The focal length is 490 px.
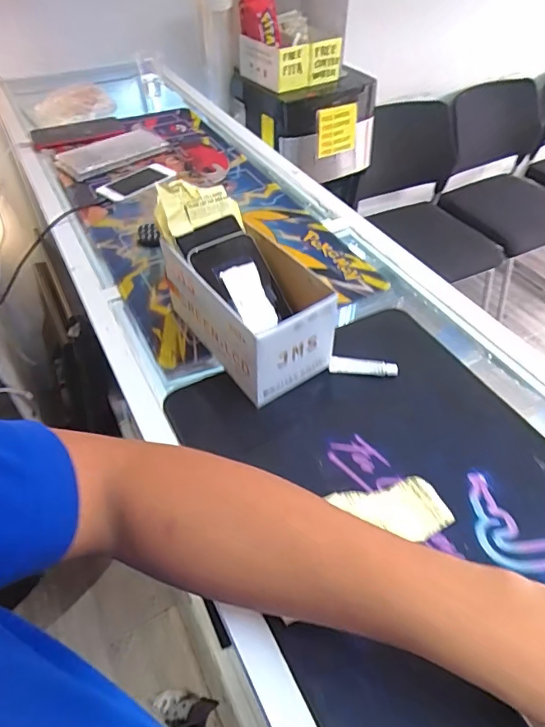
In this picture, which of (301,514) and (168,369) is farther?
(168,369)

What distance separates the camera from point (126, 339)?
0.54 meters

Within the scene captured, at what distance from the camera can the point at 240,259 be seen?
18.94 inches

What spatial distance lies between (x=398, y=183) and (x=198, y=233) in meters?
1.74

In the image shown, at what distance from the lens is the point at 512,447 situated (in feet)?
1.43

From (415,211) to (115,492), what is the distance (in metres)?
2.00

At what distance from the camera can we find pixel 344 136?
124.7 cm

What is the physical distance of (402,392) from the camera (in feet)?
1.55

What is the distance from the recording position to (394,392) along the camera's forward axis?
18.63 inches

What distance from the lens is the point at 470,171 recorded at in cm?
214.5

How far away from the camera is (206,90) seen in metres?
1.23

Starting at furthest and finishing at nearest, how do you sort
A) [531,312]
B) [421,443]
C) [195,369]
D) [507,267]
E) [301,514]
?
[531,312]
[507,267]
[195,369]
[421,443]
[301,514]

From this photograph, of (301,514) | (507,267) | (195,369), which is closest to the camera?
(301,514)

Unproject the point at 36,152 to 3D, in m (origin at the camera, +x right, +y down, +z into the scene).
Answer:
(-0.417, -0.373, 0.862)

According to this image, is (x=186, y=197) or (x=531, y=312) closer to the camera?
(x=186, y=197)

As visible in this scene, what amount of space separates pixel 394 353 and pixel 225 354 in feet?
0.57

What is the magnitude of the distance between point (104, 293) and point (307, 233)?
280 millimetres

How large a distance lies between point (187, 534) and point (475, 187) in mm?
2385

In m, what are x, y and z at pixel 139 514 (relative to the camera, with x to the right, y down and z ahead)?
(-0.073, 0.083, 0.268)

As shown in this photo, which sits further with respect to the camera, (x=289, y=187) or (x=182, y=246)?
(x=289, y=187)

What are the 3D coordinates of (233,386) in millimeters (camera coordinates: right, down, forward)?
(-39, 23, 481)

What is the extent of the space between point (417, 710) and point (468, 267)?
1753 mm

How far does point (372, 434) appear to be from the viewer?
0.44 metres
